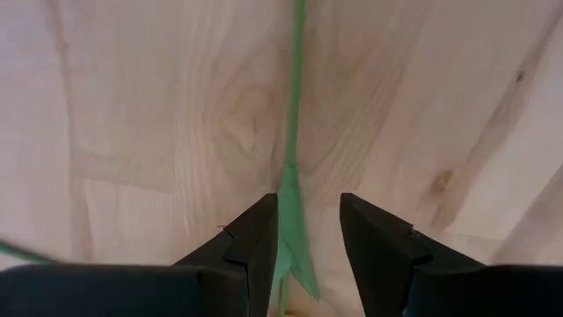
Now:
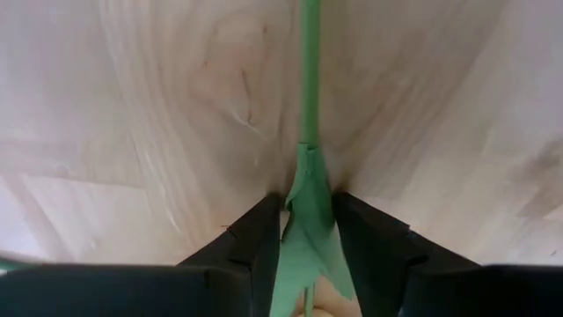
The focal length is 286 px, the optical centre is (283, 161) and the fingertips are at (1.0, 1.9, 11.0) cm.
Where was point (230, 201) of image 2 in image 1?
[232, 208]
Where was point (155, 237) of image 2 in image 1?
[168, 240]
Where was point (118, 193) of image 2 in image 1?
[152, 197]
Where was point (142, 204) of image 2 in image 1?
[167, 208]
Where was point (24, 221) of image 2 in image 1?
[70, 221]
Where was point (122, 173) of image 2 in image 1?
[159, 181]
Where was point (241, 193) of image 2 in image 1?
[241, 202]
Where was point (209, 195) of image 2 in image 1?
[218, 204]
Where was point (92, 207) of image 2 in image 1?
[128, 209]
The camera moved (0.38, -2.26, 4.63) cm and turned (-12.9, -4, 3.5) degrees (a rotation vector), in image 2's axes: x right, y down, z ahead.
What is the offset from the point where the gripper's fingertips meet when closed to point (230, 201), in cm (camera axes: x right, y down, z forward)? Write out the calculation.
In image 1: (232, 208)
Lens distortion: small
Without the rotation = (232, 208) rotated by (12.9, 4, -3.5) degrees = (254, 145)
Disparity in y = 145 − 201 = -56 px
Pixels from centre = 145 − 161 = -16 px
Depth = (focal length × move down − pixels from centre × move ahead) ÷ disparity = (286 × (-2.26) − (-16) × 4.63) ÷ (-56) = (-646.36 − (-74.08)) ÷ (-56) = -572.28 ÷ (-56) = 10.2 cm
Right of the camera = (x − centre x) × depth ÷ focal length = (230 − 283) × 10.2 ÷ 286 = -1.9 cm
Down from the camera = (y − centre y) × depth ÷ focal length = (201 − 161) × 10.2 ÷ 286 = 1.4 cm
From the fingertips = (right, down, depth) − fingertips = (-1.9, 1.4, 10.2) − (1.0, 1.9, 11.0) = (-2.9, -0.5, -0.8) cm
Between the fingers? maybe
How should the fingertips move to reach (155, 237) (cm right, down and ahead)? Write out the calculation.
In image 1: (168, 240)
Lens distortion: small
Without the rotation = (168, 240) rotated by (12.9, 4, -3.5) degrees = (197, 178)
Disparity in y = 178 − 237 = -59 px
Pixels from centre = 178 − 161 = 17 px
Depth = (focal length × move down − pixels from centre × move ahead) ÷ disparity = (286 × (-2.26) − 17 × 4.63) ÷ (-59) = (-646.36 − 78.71) ÷ (-59) = -725.07 ÷ (-59) = 12.3 cm
Right of the camera = (x − centre x) × depth ÷ focal length = (155 − 283) × 12.3 ÷ 286 = -5.5 cm
Down from the camera = (y − centre y) × depth ÷ focal length = (237 − 161) × 12.3 ÷ 286 = 3.3 cm
From the fingertips = (right, down, depth) − fingertips = (-5.5, 3.3, 12.3) − (1.0, 1.9, 11.0) = (-6.5, 1.4, 1.3) cm
Between the fingers? no
